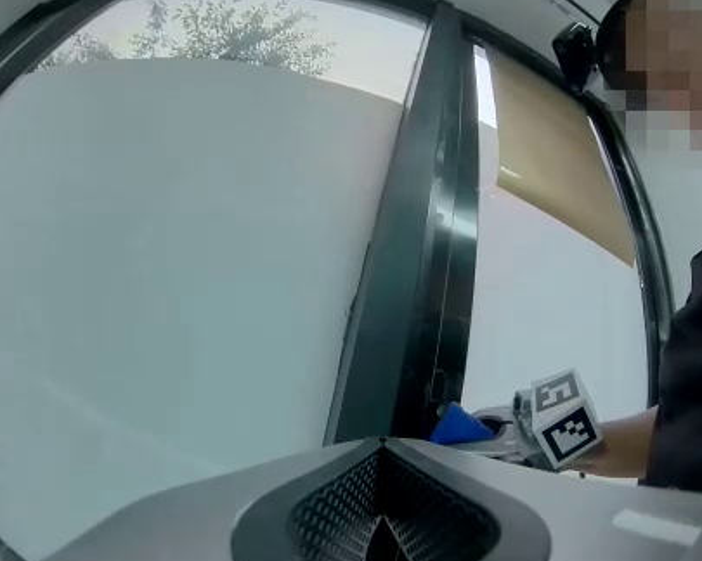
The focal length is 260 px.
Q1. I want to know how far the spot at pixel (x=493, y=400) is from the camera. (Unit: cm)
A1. 34.9

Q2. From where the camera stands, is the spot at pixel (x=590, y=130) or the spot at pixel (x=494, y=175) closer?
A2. spot at pixel (x=494, y=175)

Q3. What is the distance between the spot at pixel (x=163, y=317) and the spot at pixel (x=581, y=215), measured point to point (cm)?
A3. 87.9

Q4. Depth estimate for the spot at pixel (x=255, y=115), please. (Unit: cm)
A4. 45.3

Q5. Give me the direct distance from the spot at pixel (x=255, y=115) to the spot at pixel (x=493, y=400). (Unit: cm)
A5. 65.2

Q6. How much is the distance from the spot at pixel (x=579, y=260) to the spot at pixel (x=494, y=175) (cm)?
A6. 28.4

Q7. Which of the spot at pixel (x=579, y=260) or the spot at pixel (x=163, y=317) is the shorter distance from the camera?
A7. spot at pixel (x=163, y=317)

